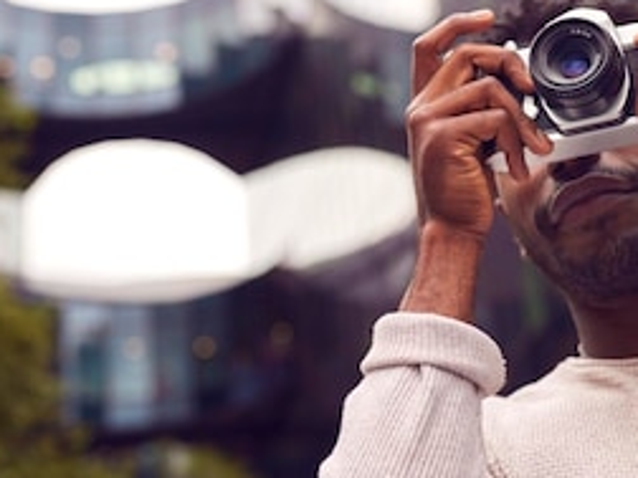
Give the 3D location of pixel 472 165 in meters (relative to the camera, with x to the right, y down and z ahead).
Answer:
(0.22, -0.11, 1.55)

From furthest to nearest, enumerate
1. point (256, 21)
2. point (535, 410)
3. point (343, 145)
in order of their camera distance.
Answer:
1. point (256, 21)
2. point (343, 145)
3. point (535, 410)

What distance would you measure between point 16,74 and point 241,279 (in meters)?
10.1

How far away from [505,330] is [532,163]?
10710 millimetres

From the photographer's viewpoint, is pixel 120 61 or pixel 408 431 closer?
pixel 408 431

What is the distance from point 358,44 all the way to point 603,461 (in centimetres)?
1985

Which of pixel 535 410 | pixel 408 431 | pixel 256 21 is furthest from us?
pixel 256 21

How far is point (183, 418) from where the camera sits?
34724mm

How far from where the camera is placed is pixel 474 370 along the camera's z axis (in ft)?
4.71

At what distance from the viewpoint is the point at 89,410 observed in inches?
1365

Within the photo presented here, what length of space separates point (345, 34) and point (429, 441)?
21369mm

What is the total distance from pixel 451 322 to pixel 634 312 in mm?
398

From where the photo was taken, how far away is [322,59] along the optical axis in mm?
25665

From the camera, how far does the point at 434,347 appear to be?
143 cm

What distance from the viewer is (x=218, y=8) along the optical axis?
3615cm

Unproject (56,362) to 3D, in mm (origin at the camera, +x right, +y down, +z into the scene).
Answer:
(-7958, 3718, 33575)

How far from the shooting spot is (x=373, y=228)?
764 inches

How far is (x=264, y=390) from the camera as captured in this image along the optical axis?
31916mm

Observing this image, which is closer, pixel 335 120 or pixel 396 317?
pixel 396 317

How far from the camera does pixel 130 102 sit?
36.6m

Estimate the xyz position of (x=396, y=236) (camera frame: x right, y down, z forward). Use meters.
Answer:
(1.26, -0.06, 17.43)

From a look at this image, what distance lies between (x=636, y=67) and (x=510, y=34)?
17.4 inches

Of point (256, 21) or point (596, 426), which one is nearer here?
point (596, 426)
